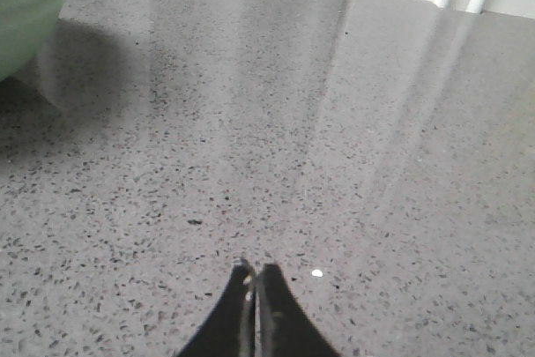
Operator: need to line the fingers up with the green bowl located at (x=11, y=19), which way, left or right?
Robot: left
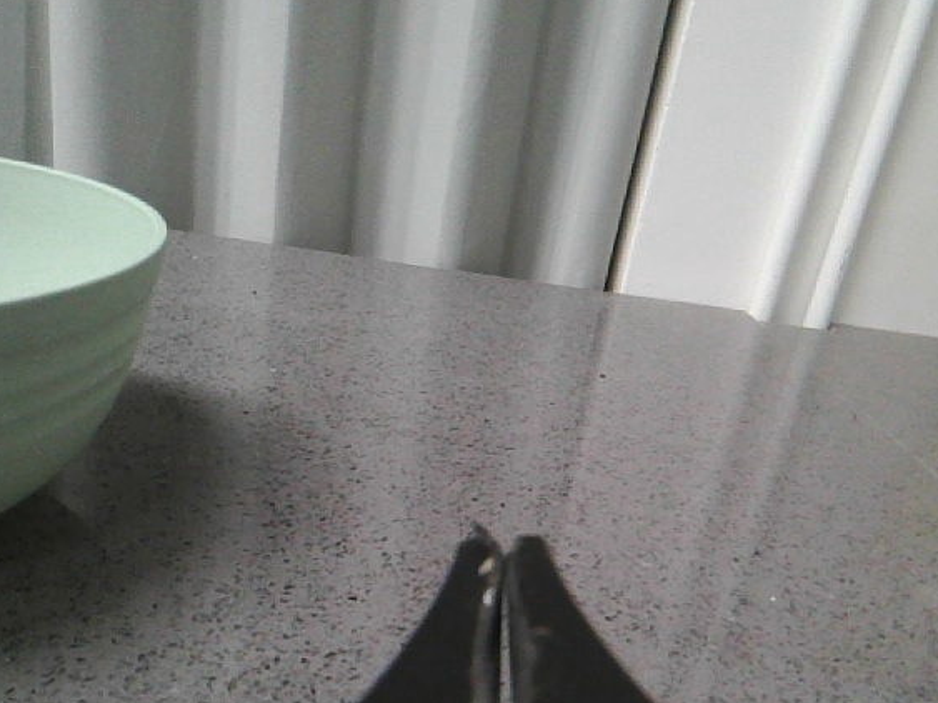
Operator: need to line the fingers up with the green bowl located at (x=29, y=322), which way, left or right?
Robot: left
